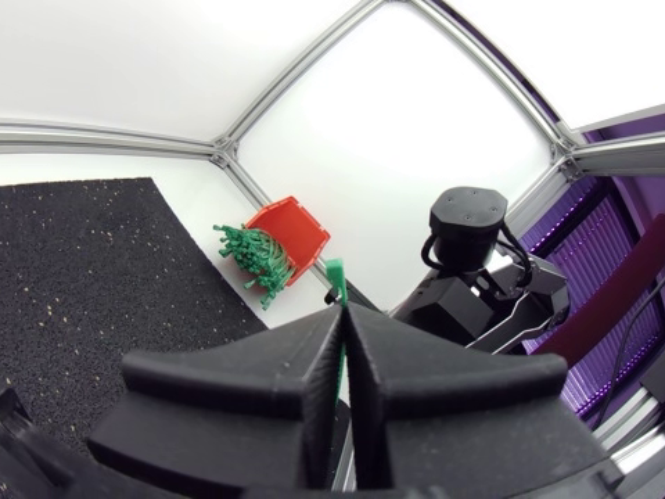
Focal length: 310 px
At which pixel can you see a red box, and how far away, in centimetres? Write None for anything that's not in the picture.
column 290, row 237, 75.8 centimeters
Please report the distance between the lens and the point at column 394, row 111.
Approx. 77.7 centimeters
For this image, is the point at column 286, row 118 less than 40 centimeters away from the camera?
No
